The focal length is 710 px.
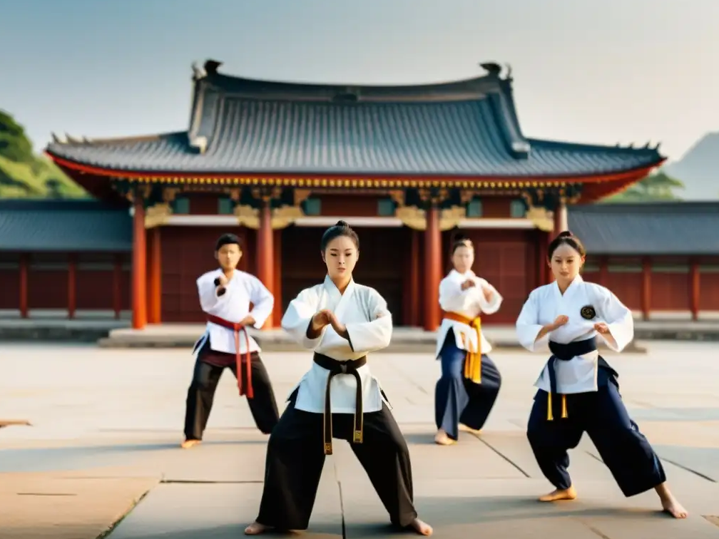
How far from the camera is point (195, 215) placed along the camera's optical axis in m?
17.8

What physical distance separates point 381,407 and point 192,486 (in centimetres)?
158

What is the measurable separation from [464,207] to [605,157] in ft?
12.7

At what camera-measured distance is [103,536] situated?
3546 millimetres

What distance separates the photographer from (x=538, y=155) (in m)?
18.6

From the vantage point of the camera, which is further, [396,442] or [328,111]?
[328,111]

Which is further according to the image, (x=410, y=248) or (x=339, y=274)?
(x=410, y=248)

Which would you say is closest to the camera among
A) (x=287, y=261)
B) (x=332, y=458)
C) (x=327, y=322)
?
(x=327, y=322)

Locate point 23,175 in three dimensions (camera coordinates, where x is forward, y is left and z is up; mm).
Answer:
(48196, 22972, 6458)

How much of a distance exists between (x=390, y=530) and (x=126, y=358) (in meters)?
11.1

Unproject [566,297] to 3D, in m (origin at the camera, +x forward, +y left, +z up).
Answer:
(4.23, -1.24, -0.17)

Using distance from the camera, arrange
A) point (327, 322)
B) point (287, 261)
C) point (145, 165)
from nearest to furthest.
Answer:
1. point (327, 322)
2. point (145, 165)
3. point (287, 261)

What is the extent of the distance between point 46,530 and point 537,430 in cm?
273

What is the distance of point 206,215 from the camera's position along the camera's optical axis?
17824mm

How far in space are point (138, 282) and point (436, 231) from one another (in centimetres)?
736

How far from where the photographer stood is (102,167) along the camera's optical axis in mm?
16135

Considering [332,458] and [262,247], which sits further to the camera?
[262,247]

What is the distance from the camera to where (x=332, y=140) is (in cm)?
1972

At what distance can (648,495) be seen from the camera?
4.40 m

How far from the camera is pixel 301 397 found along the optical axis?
3.69m

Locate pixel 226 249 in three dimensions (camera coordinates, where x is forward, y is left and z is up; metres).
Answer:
(6.01, 1.13, 0.17)

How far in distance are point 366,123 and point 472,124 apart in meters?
3.16

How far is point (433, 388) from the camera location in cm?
970
